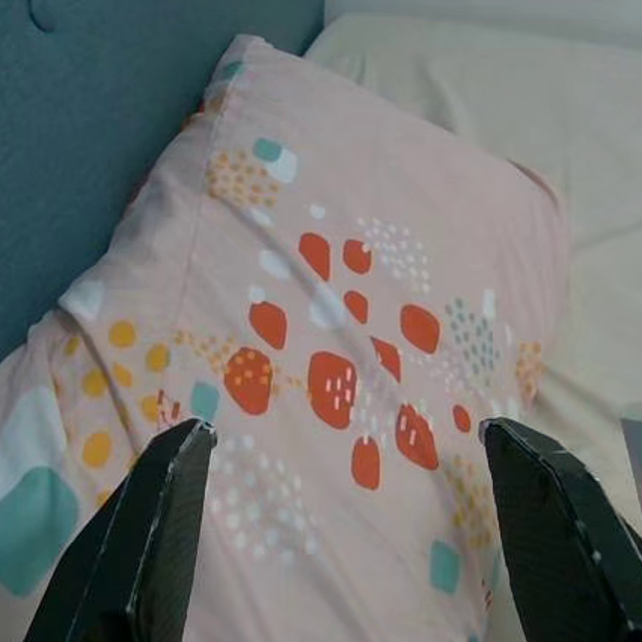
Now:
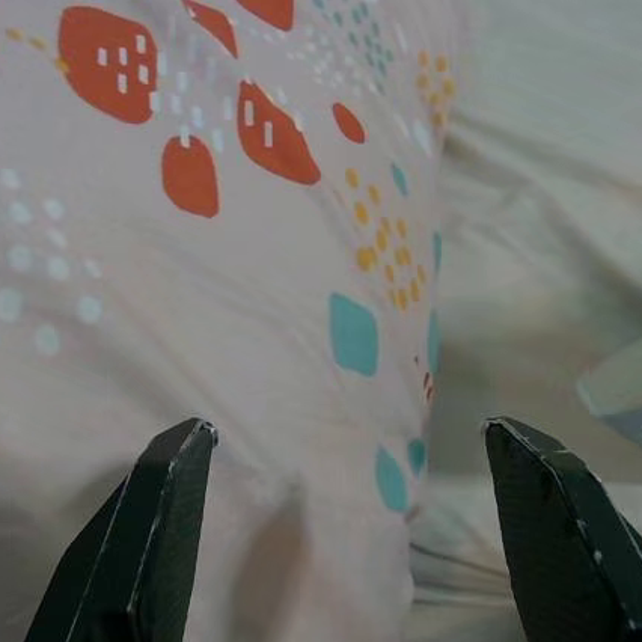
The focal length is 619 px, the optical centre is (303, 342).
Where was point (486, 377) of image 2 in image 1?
hidden
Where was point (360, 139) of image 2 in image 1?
[467, 429]
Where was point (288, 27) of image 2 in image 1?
[433, 351]
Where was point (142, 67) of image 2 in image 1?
[347, 390]
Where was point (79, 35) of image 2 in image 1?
[317, 372]
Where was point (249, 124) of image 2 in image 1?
[402, 429]
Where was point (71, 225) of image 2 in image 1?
[304, 494]
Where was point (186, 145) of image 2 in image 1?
[365, 443]
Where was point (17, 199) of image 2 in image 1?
[282, 478]
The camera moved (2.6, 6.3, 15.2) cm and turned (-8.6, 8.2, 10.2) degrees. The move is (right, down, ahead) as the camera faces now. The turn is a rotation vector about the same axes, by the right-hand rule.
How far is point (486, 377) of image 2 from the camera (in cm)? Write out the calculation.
Match in image 1: hidden, so can't triangulate
Estimated depth ≈ 30.9 cm
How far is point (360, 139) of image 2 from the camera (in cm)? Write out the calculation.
Match in image 1: (467, 429)
Lens distortion: small
Without the rotation = (467, 429) rotated by (8.6, -8.2, -10.2) degrees = (379, 313)
Parallax in y = 313 - 139 = 174 px
Pixels from centre = 313 - 342 = -29 px
Depth = (focal length · move down - pixels from centre · move ahead) / parallax = (619 · 6.3 - (-29) · 15.2) / 174 = (3899.7 - (-440.8)) / 174 = 4340.5 / 174 = 24.9 cm
